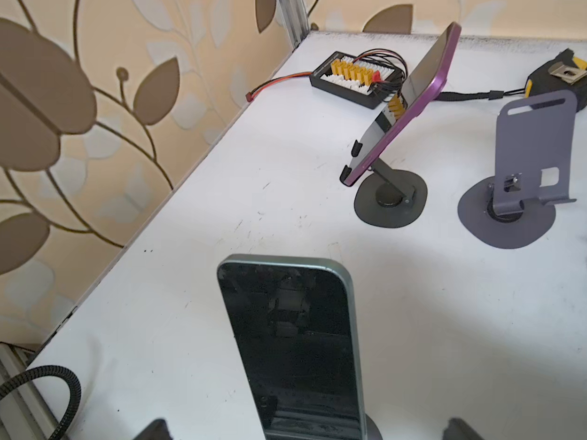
Would a rightward sideways sweep of the gripper, in the camera's view, be the direction that could clip the purple phone?
Answer:
yes
Should a centred tool travel away from or towards the right side of the frame to grab the purple phone?
Answer:
towards
